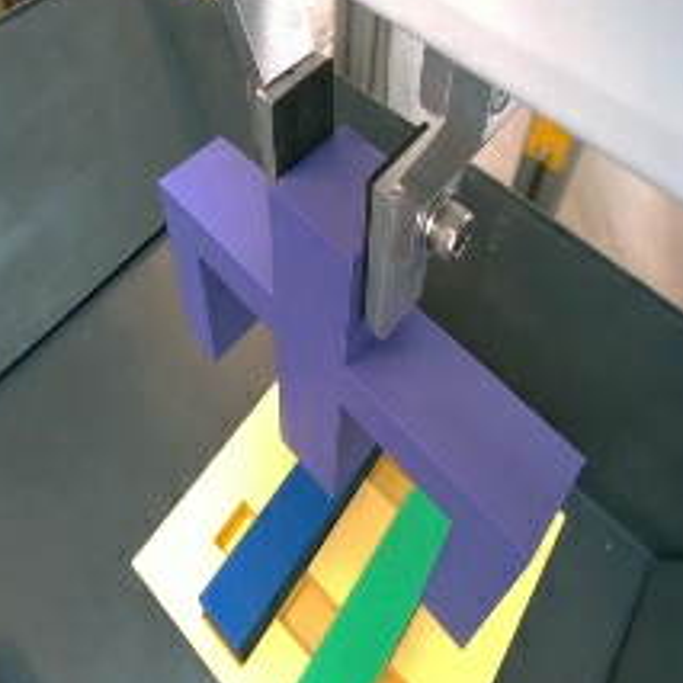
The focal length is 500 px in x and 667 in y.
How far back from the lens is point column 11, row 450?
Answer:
Approx. 17.1 inches.
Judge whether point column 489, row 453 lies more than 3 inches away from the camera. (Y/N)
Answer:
Y.
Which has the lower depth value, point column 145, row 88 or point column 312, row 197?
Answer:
Point column 312, row 197.
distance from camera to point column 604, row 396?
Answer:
Approx. 16.1 inches.
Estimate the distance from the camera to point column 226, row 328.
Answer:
Approx. 8.9 inches.
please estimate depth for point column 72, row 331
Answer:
Approx. 19.5 inches.
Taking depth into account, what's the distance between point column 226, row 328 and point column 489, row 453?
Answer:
Approx. 5.2 inches.
